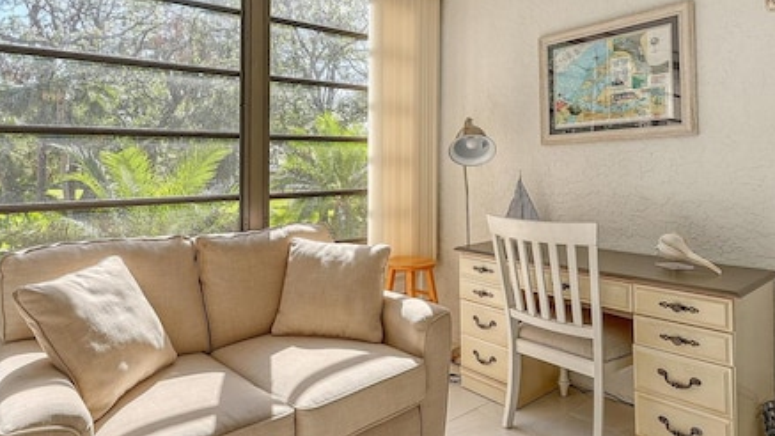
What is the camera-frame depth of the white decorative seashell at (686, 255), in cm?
212.3
